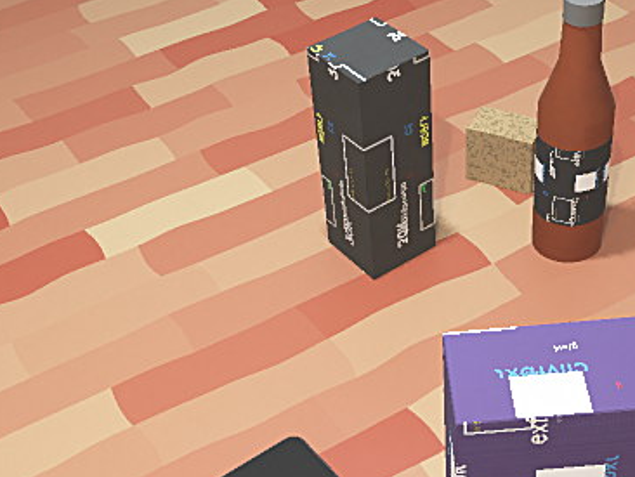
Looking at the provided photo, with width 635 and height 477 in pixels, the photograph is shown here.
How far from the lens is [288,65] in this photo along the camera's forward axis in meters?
1.254

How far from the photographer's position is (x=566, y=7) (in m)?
0.854

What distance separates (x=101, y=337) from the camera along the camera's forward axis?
96.3 cm

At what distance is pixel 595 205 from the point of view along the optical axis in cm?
94.7

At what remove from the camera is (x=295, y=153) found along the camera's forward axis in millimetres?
1133

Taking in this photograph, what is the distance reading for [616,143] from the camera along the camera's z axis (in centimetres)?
110.0

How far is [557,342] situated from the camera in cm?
59.2

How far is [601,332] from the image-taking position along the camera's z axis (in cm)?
59.5

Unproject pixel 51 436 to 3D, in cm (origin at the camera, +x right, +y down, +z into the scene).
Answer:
(-20.1, 14.9, 88.5)

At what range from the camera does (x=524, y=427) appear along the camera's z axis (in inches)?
22.05
